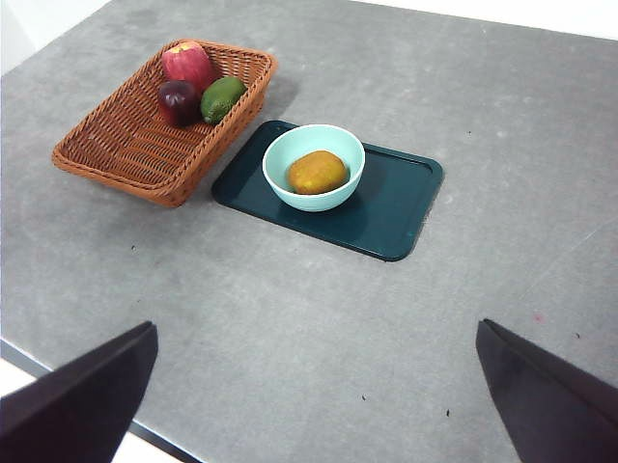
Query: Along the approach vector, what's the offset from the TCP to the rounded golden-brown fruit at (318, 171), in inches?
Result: About 16 inches
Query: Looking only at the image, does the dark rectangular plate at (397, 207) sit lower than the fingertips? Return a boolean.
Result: False
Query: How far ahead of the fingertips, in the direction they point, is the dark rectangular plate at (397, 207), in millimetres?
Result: About 393 millimetres
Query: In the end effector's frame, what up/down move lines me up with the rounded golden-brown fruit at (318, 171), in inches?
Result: 2 inches down
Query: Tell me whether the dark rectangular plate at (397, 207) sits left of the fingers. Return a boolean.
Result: False
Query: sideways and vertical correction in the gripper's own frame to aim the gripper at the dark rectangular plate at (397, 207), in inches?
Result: 4 inches right, then 4 inches down
